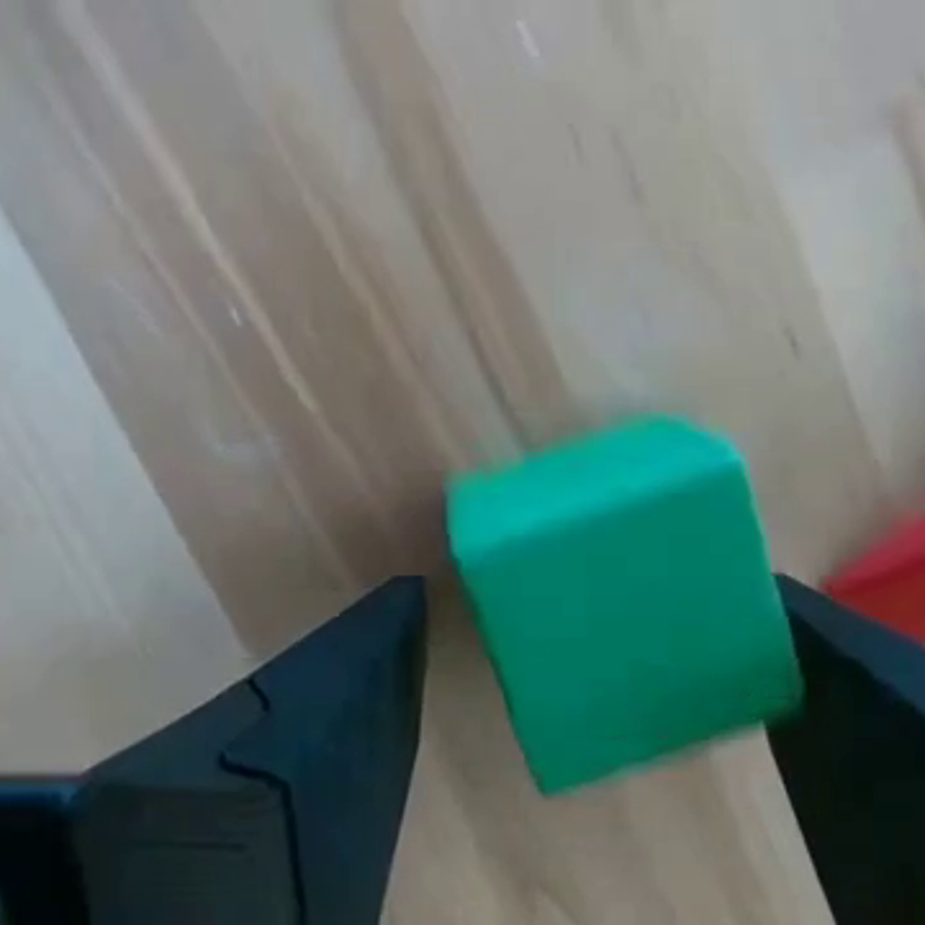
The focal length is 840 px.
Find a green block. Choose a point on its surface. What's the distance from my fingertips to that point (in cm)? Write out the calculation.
Where the fingertips would meet: at (601, 607), depth ≈ 10.9 cm
Green block: at (610, 543), depth ≈ 8.5 cm
Forward = object depth - fingertip depth = 8.5 - 10.9 = -2.4 cm
Right of the fingertips ≈ -0.1 cm
Down from the fingertips ≈ -1.1 cm
Straight-line distance = sqrt(forward^2 + right^2 + down^2) = sqrt((-2.4)^2 + (-0.1)^2 + (-1.1)^2) = 2.6 cm
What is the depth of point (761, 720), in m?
0.088
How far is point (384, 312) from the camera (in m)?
0.109
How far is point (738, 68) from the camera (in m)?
0.108
